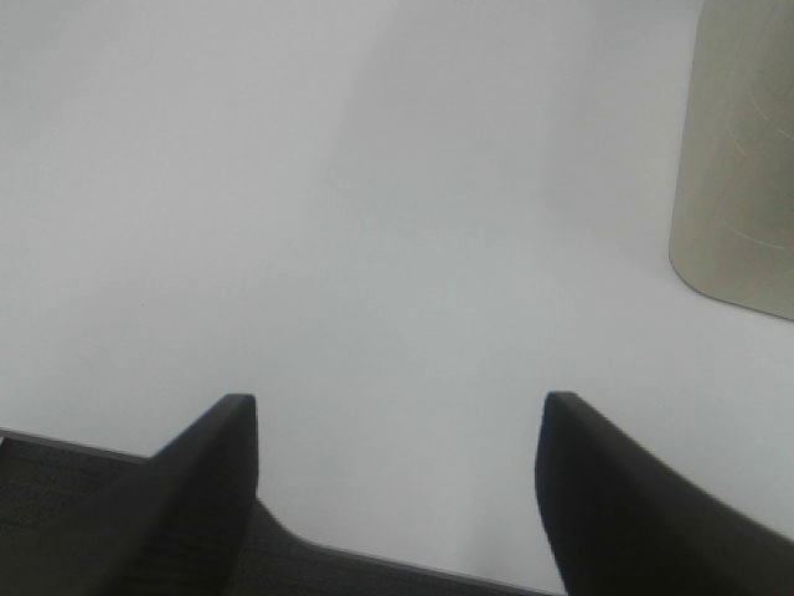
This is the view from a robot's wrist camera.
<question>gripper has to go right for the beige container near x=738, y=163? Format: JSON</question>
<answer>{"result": true}</answer>
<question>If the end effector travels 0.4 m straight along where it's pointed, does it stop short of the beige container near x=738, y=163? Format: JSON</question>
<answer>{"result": false}</answer>
